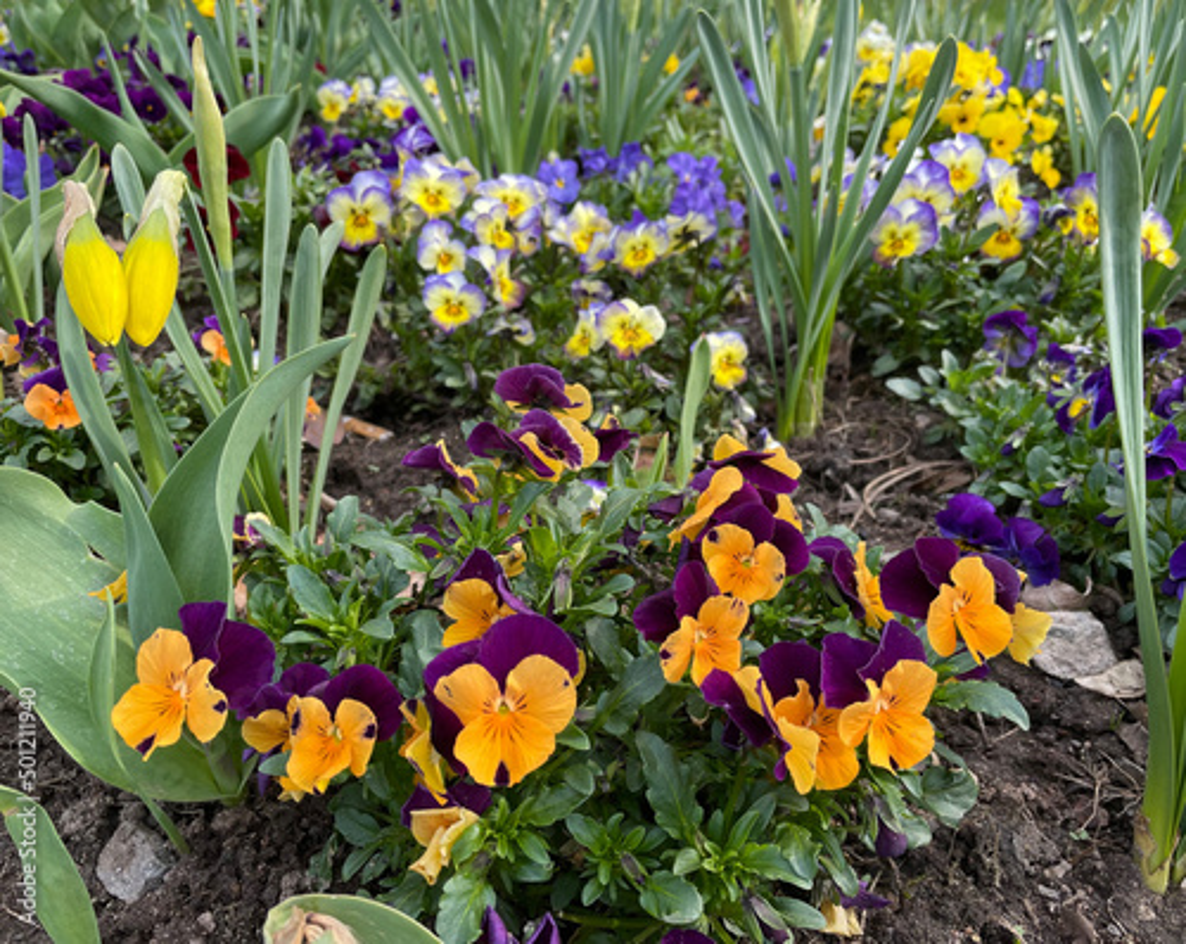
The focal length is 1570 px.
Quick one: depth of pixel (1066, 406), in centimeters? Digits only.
77.3

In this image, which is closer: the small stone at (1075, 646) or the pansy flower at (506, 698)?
pansy flower

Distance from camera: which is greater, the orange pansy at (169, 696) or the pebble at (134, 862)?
pebble

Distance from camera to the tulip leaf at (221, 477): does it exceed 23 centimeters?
Yes

